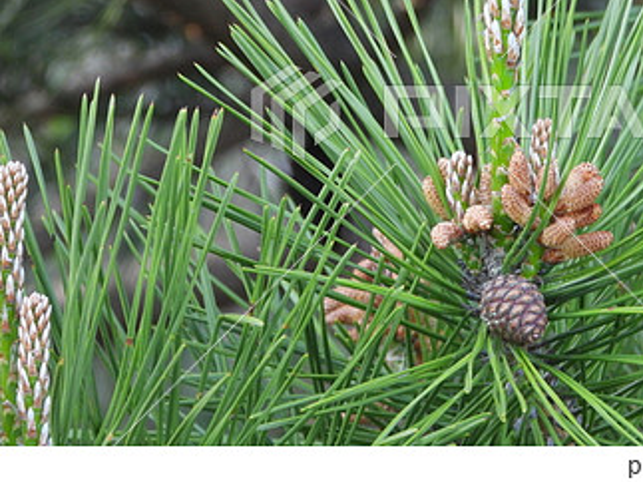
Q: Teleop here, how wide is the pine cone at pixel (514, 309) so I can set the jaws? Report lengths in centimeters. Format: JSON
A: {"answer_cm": 1.9}
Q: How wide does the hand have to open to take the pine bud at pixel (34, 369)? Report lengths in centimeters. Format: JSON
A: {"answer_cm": 0.9}
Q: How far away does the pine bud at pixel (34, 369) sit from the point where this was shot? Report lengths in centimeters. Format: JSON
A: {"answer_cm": 46.7}
